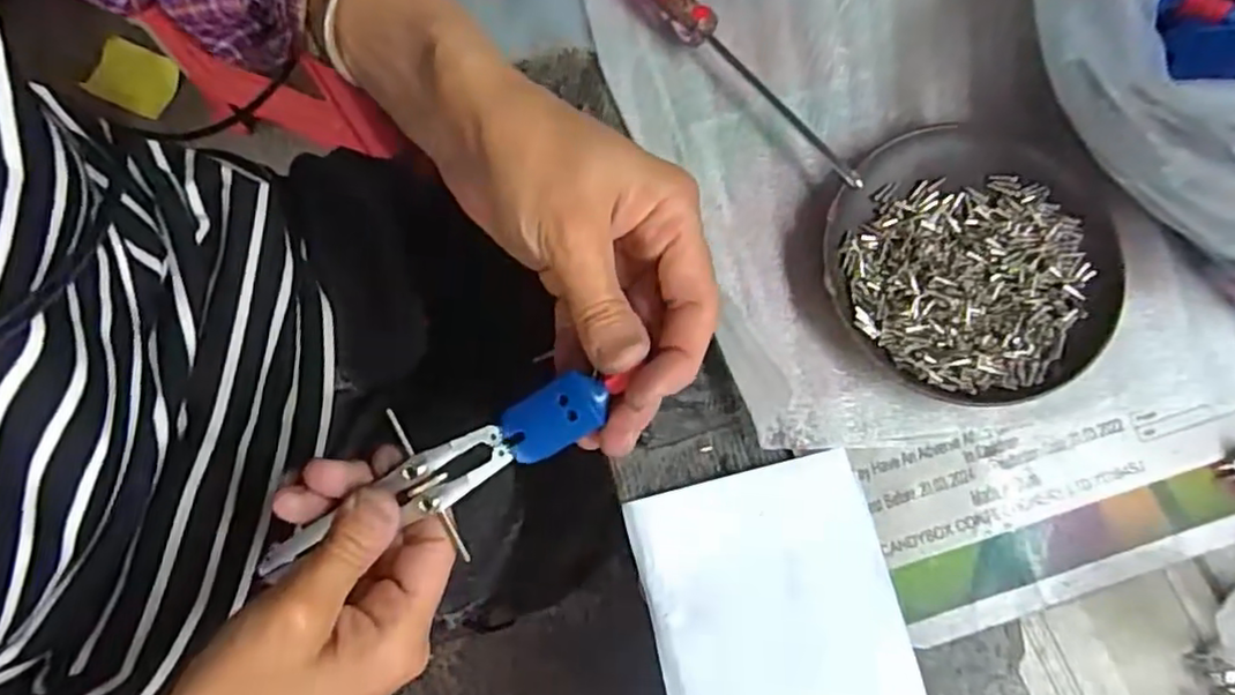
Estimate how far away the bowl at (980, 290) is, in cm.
30.9
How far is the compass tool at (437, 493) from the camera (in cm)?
26.8
